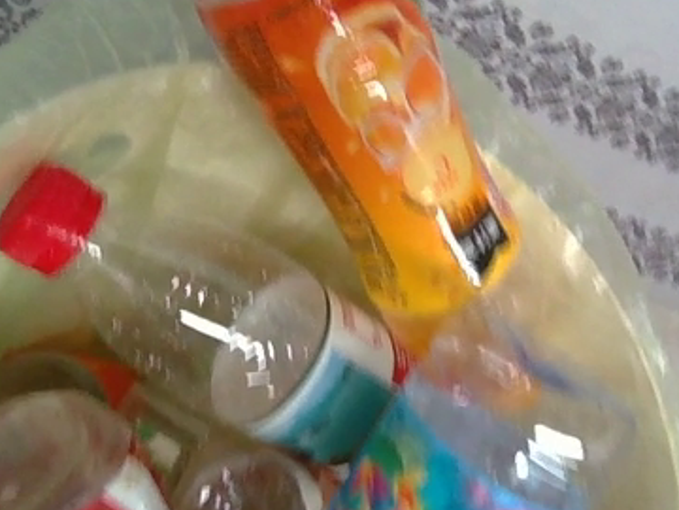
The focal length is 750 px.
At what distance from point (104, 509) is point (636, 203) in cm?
53.8

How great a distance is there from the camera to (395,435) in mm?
218

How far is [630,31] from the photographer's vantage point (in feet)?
1.538

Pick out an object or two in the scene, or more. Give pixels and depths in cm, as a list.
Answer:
- orange-labelled bottle (374, 110): 22.0 cm

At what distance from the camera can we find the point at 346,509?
22.2 cm

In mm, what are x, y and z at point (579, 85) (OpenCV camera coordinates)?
(168, -118, 512)

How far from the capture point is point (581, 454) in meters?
0.209

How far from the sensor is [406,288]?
0.259 metres

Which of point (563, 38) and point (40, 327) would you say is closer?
point (40, 327)

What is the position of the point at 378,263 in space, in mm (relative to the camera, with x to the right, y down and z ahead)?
(14, 3, 258)

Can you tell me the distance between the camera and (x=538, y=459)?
0.677 feet

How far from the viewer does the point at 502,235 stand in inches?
10.17

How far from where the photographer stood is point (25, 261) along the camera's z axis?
233mm

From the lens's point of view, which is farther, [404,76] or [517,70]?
[517,70]

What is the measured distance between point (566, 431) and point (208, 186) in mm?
159

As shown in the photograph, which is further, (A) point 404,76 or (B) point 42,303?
(B) point 42,303

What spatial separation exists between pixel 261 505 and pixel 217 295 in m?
0.080

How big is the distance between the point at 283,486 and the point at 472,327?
0.095 m
